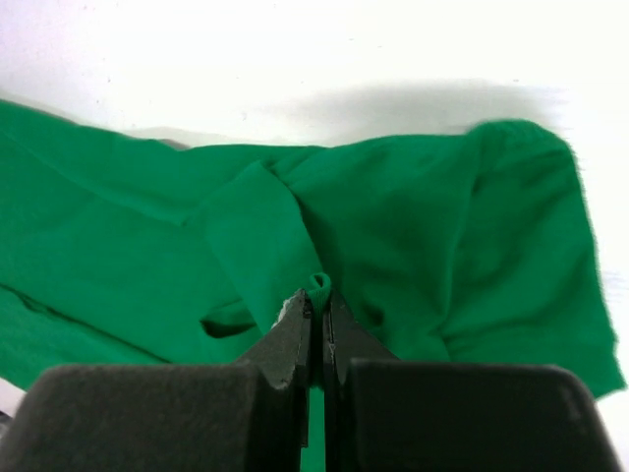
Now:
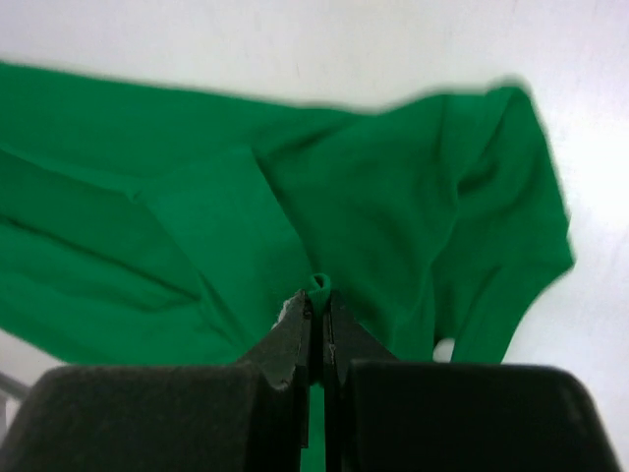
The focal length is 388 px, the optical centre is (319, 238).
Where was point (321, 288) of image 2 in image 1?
on the gripper
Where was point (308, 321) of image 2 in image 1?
on the gripper
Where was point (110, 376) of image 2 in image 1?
on the gripper
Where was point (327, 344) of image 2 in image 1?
on the gripper
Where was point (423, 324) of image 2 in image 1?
hidden
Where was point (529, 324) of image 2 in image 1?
hidden
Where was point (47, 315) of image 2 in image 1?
hidden
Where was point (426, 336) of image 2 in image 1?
hidden
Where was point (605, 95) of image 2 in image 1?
out of view
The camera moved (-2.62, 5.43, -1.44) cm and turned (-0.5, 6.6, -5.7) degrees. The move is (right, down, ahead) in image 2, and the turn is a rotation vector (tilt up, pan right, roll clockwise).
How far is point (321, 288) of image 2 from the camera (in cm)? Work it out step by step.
Same point in image 1: it moves with the camera, so can't triangulate
Depth by eye: about 13.9 cm
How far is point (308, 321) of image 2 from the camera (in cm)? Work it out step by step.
Same point in image 1: it moves with the camera, so can't triangulate
Depth by eye: about 11.1 cm
